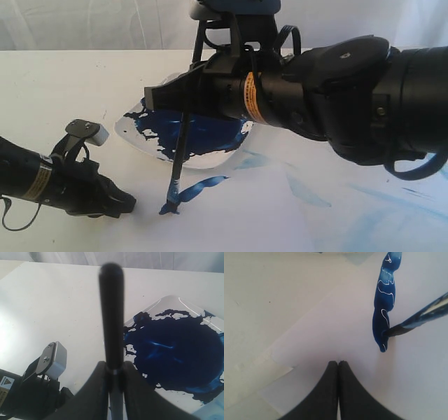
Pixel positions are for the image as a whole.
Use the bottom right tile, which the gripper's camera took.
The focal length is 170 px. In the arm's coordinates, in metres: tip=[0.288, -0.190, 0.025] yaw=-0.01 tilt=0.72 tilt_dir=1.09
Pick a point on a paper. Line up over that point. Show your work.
Paper: at (339, 318)
Going straight down, the gripper lands at: (330, 374)
Error right in the picture ~ 0.009 m
Error up in the picture ~ 0.046 m
Picture right, in the arm's axes = (cos(yaw), sin(yaw)) = (cos(-0.01), sin(-0.01)) = (1.000, -0.010)
Picture up, in the arm's axes = (-sin(yaw), cos(yaw)) = (0.010, 1.000)
Move = error right * picture right + error up * picture up = 0.009 * (1.000, -0.010) + 0.046 * (0.010, 1.000) = (0.009, 0.046) m
Target = tip + move = (0.288, -0.190) + (0.009, 0.046) = (0.297, -0.144) m
Distance to move = sqrt(0.009**2 + 0.046**2) = 0.047 m
Already lined up (within 0.02 m)? 0.047 >= 0.02, so no
